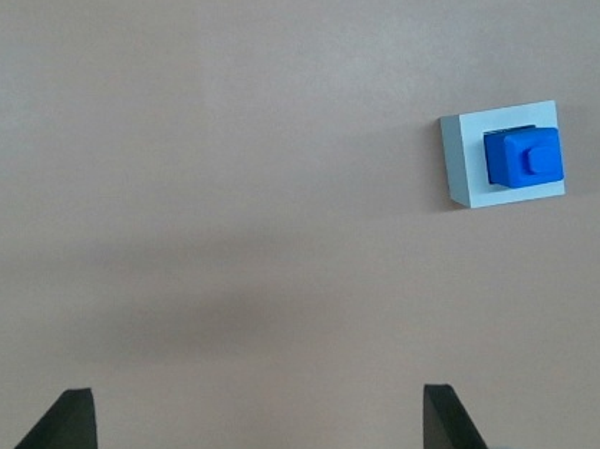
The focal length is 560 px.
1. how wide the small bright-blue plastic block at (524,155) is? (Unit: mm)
66 millimetres
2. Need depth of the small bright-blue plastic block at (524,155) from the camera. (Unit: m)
0.460 metres
